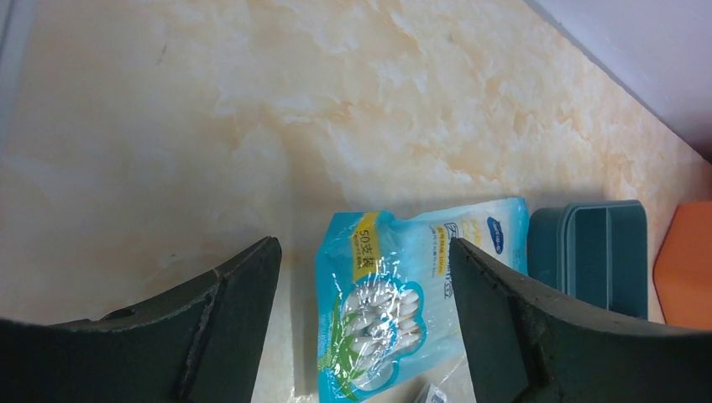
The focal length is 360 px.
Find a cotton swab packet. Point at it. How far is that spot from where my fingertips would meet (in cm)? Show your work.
Where the fingertips would meet: at (362, 248), depth ≈ 14.9 cm
Cotton swab packet: at (389, 323), depth ≈ 17.2 cm
Ahead = object depth − fingertip depth = 17.2 − 14.9 = 2.3 cm
Right of the fingertips ≈ 1.3 cm
Down from the fingertips ≈ 3.9 cm
Total distance = √(ahead² + right² + down²) = √(2.3² + 1.3² + 3.9²) = 4.7 cm
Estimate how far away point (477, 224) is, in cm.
21.6
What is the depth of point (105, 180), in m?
0.12
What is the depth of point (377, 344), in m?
0.17
